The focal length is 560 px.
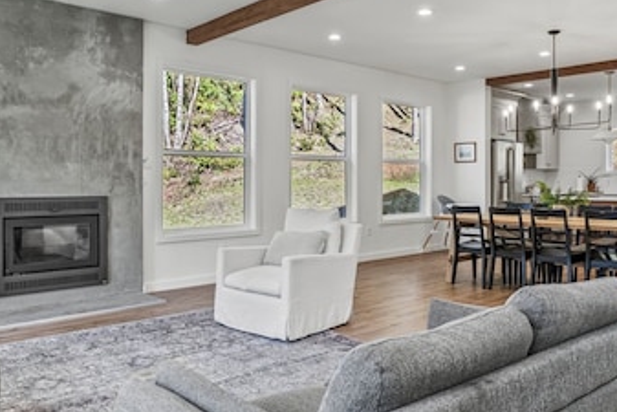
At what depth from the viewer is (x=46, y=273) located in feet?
16.5

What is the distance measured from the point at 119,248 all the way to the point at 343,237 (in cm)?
227

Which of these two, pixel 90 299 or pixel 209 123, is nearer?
pixel 90 299

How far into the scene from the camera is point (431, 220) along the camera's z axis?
853 centimetres

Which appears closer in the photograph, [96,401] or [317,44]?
[96,401]

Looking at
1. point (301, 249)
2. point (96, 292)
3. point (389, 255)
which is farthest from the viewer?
point (389, 255)

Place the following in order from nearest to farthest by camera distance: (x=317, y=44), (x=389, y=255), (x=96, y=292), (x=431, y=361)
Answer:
(x=431, y=361) < (x=96, y=292) < (x=317, y=44) < (x=389, y=255)

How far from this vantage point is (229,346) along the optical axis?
381cm

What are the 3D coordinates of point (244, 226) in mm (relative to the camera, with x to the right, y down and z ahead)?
(-730, 224, 6397)

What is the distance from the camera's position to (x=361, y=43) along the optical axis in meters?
6.33

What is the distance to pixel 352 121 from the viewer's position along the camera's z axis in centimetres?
747

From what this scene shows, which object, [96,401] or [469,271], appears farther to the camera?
[469,271]

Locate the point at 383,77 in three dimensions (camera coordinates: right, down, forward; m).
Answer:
(1.07, -1.83, 7.85)

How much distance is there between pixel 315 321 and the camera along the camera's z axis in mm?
4113

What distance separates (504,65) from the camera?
7.44m

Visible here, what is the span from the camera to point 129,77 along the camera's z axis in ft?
17.7

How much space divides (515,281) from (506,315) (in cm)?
488

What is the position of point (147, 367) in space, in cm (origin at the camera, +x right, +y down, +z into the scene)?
(-97, 97, 341)

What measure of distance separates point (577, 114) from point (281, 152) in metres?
6.72

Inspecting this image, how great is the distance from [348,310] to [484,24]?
10.5 feet

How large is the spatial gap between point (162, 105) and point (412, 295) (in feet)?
10.3

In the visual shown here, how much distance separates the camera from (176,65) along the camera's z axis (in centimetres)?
574

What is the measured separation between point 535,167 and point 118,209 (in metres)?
7.67
